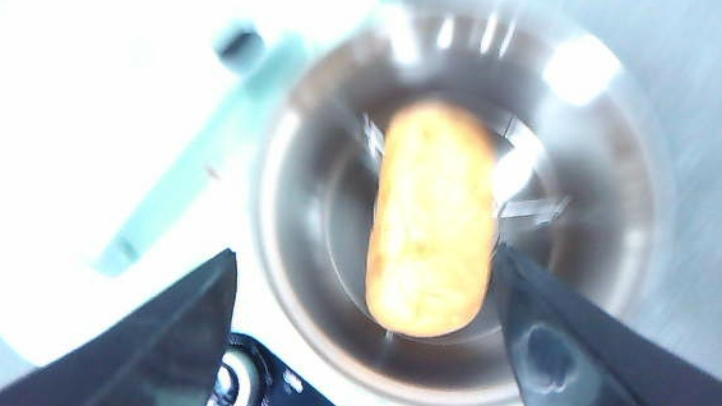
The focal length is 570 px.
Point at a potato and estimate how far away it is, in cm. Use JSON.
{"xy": [433, 238], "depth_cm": 21.2}
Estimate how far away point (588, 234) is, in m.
0.238
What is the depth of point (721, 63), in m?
0.363
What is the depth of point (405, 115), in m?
0.242
